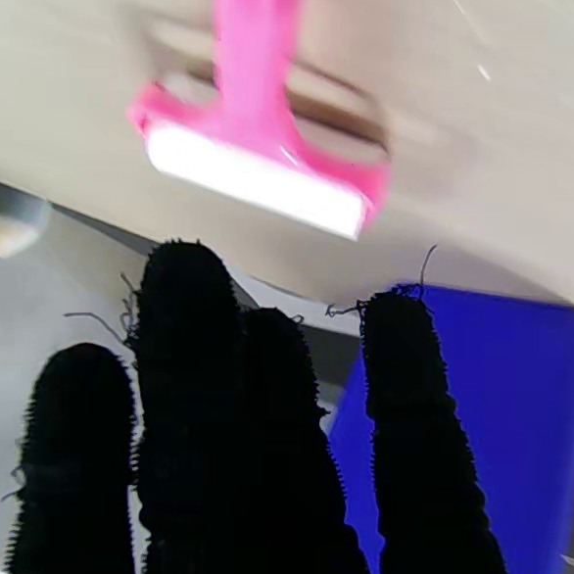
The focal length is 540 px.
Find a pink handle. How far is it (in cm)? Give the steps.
Position in the image: (253, 99)
Edge pixels: (215, 53), (294, 53)
Span in pixels = 294 - 215 = 79 px
Real span ~ 2.5 cm
Depth = focal length * real span / span in pixels = 540 * 2.5 / 79 = 17.1 cm
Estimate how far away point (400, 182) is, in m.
0.28
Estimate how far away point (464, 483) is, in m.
0.12
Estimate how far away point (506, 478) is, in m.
0.31
